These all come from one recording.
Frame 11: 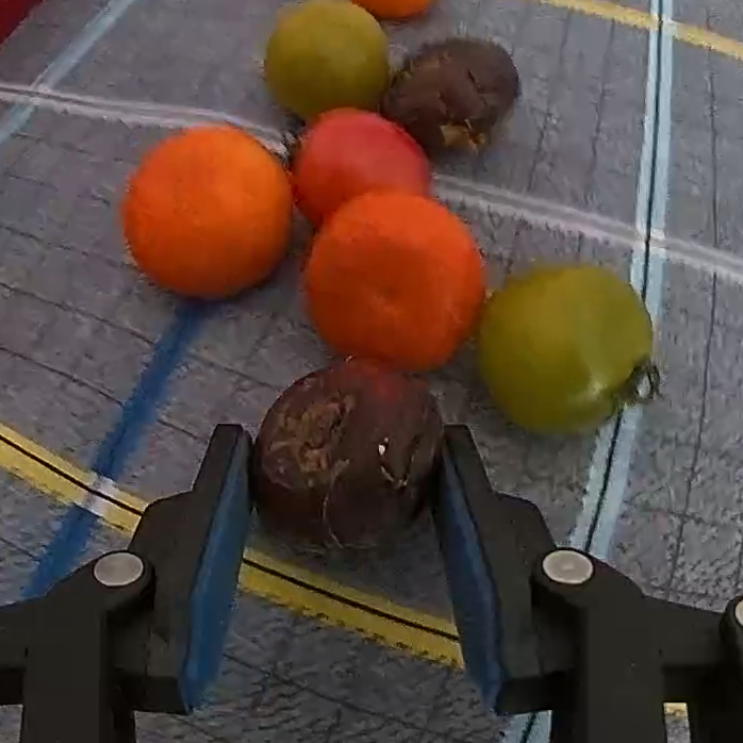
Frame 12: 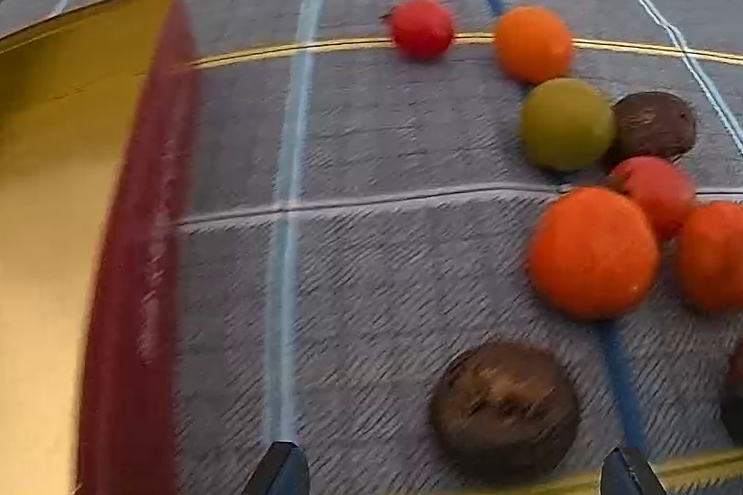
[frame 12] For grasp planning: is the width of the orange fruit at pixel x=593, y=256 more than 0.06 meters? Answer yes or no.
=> No.
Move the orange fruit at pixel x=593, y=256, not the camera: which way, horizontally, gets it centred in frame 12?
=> left
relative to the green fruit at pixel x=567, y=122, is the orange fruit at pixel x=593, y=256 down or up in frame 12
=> down
